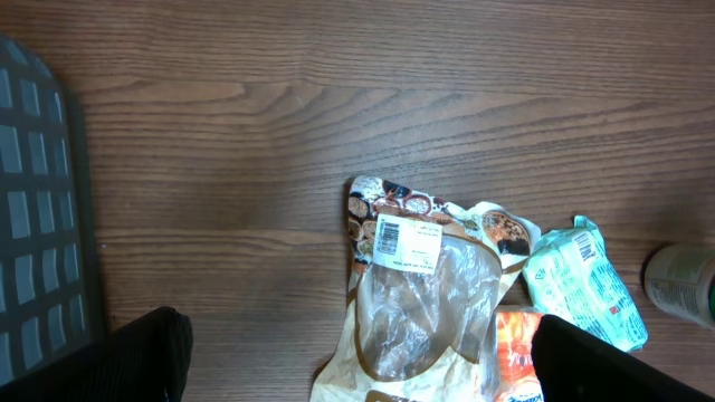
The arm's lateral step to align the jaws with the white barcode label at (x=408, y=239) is 3.7cm right.
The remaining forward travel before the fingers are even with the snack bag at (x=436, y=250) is 15.6cm.
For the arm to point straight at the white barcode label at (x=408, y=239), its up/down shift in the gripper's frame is 7.2cm down.
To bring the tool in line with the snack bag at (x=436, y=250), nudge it right.
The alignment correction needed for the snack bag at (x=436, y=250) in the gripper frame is 5.8cm right and 7.9cm down.
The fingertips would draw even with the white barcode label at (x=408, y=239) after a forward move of 16.0cm.
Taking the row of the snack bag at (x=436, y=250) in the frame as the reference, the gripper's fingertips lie below it.
